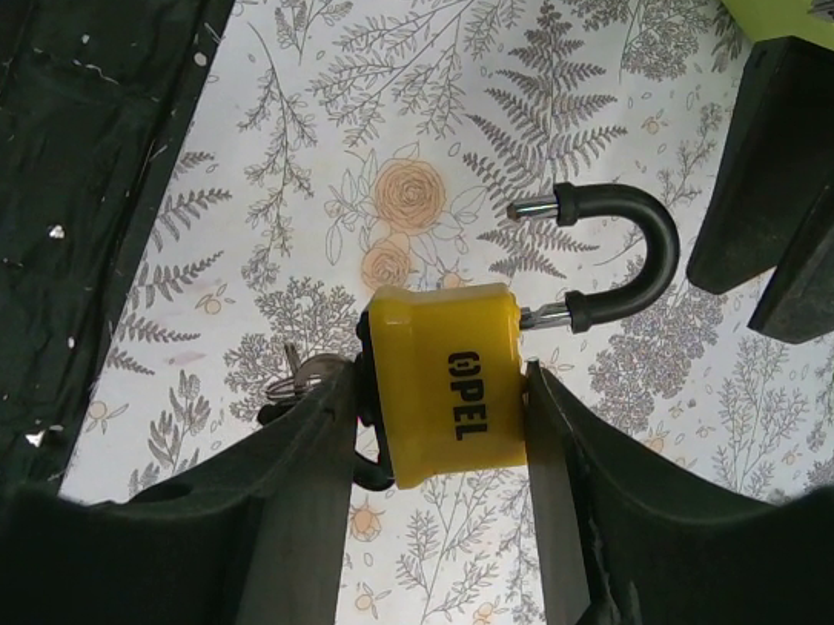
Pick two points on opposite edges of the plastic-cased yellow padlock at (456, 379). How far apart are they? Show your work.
Real span ≈ 3.3 cm
Endpoints: (378, 389), (520, 372)
Apparent span = √((520 - 378)² + (389 - 372)²) = 143 px
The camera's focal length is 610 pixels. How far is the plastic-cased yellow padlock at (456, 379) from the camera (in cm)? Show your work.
Distance = focal length × real span / apparent span = 610 × 3.3 / 143 = 14.1 cm
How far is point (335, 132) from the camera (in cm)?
31.1
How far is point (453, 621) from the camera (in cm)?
36.1
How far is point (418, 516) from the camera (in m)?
0.347
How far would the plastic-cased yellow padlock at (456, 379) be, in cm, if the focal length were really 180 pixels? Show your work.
Distance = focal length × real span / apparent span = 180 × 3.3 / 143 = 4.2 cm
